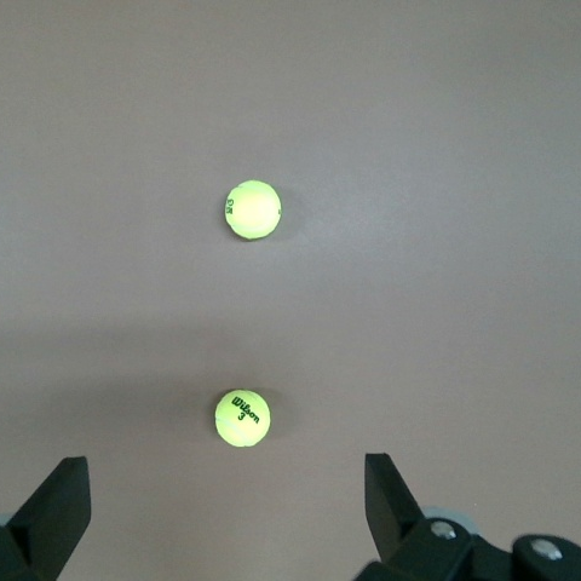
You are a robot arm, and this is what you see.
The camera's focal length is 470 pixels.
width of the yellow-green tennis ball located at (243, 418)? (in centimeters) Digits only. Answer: 6
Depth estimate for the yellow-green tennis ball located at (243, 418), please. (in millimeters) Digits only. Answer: 547
